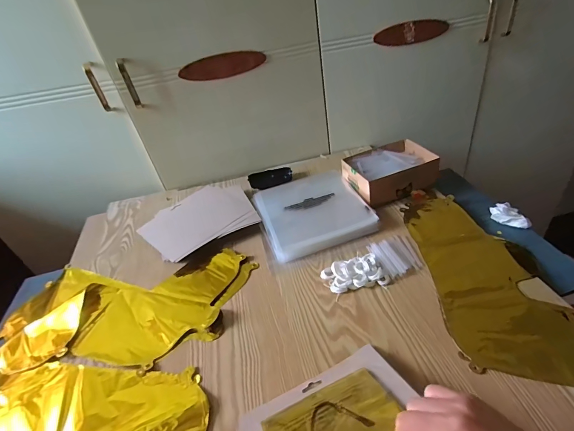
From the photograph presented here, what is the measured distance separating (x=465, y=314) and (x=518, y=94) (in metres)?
1.001

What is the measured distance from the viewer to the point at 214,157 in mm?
889

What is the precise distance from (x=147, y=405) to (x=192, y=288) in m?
0.194

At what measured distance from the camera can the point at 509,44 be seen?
3.266ft

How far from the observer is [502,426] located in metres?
0.226

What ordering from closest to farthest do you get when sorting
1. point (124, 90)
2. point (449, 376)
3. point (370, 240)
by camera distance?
point (449, 376) → point (370, 240) → point (124, 90)

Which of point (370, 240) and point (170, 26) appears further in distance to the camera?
point (170, 26)

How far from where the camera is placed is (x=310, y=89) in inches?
33.26

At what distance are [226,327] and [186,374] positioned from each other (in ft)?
0.275

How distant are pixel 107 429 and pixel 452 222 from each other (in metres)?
0.653

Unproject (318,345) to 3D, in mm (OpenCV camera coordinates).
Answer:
(48, 190, 472)

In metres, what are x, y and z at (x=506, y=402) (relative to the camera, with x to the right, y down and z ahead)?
(0.266, 0.226, 0.369)

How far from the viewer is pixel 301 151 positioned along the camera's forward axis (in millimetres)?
940

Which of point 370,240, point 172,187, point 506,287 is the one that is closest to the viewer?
point 506,287

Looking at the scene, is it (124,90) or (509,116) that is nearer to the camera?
(124,90)

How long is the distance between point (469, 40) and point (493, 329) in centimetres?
77.1

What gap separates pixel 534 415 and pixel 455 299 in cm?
16.8

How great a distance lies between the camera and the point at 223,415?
42.0cm

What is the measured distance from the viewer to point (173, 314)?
1.825 ft

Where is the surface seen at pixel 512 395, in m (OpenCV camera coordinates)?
(0.276, 0.220, 0.373)

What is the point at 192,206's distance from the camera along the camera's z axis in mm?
766

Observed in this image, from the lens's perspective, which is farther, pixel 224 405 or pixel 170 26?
pixel 170 26

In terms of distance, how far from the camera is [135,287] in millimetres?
630
